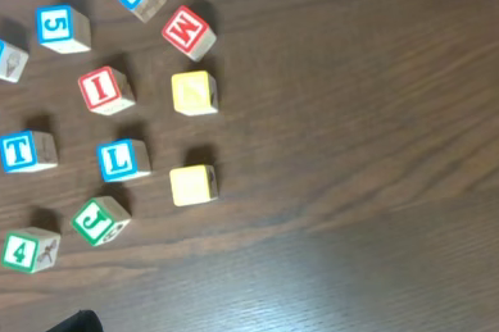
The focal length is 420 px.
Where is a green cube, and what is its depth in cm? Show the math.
Location: (103, 218)
Edges: (84, 237), (117, 204)
Apparent span = √((117 − 84)² + (237 − 204)²) = 47 px
True span ≈ 3.8 cm
Distance from the camera = focal length × true span / apparent span = 420 × 3.8 / 47 = 34.0 cm
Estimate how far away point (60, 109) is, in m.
0.38
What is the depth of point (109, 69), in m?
0.35
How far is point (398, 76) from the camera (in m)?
0.37
